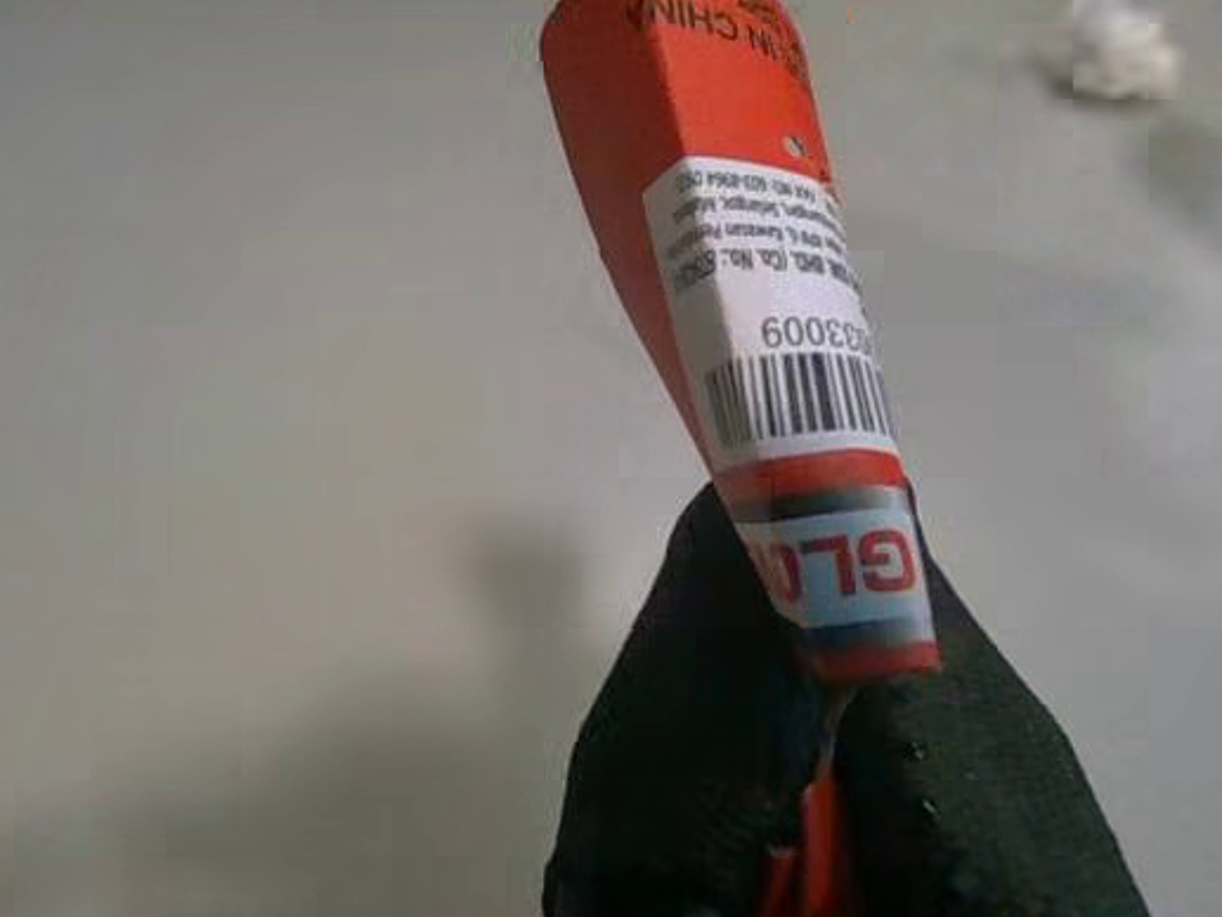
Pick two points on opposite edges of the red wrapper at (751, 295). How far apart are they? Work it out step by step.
Physical size ≈ 1.6 cm
Endpoints: (631, 325), (852, 271)
Apparent size = √((852 − 631)² + (325 − 271)²) = 228 px
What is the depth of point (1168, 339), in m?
0.323
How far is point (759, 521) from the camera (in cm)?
6.1
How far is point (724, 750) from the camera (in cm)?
6.1
